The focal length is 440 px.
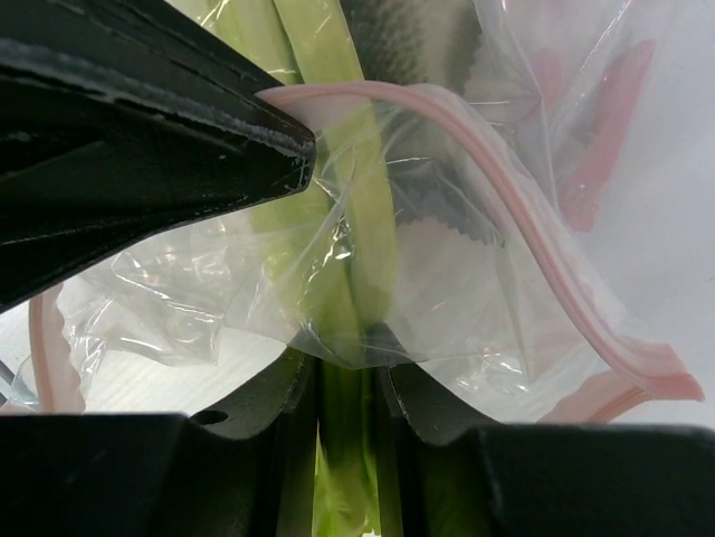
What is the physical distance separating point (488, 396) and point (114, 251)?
17.2cm

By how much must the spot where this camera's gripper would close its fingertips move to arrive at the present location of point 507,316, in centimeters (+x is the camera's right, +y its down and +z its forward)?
(6.7, -0.2, 3.6)

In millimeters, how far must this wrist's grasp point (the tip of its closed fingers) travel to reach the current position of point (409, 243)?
51

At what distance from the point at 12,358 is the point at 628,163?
0.318m

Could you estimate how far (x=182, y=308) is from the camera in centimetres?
20.2

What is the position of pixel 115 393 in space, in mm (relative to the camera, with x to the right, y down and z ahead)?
(-129, 65, 232)

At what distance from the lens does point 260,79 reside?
6.8 centimetres

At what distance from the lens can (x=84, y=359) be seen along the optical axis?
22.6cm

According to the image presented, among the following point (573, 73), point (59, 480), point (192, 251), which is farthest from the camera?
point (192, 251)

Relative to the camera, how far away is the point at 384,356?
112mm

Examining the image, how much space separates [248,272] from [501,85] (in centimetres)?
12.4

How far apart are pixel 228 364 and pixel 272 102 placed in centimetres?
17.0

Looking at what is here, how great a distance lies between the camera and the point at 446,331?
19.0cm

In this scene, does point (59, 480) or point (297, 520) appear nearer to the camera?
point (59, 480)

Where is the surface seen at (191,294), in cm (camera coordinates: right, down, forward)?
(-7.5, 1.0, 19.8)

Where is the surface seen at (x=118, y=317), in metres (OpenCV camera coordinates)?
(-0.116, 0.022, 0.211)

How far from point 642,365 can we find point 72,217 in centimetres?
19.2

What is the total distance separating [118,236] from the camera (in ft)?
0.224

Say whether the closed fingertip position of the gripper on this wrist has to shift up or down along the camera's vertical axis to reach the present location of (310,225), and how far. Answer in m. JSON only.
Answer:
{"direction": "up", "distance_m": 0.034}

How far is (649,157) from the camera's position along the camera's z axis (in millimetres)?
160

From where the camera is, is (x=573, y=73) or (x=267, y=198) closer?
(x=267, y=198)

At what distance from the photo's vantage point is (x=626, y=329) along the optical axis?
0.582 feet

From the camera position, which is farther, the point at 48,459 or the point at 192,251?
the point at 192,251

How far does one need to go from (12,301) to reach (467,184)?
14.9 cm

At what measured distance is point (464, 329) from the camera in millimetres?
189

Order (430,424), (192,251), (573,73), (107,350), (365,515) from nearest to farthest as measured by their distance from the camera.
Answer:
(430,424) → (365,515) → (573,73) → (192,251) → (107,350)

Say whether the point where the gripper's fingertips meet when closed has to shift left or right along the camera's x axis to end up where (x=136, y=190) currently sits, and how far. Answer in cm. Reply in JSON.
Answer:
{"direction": "left", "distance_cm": 2.8}
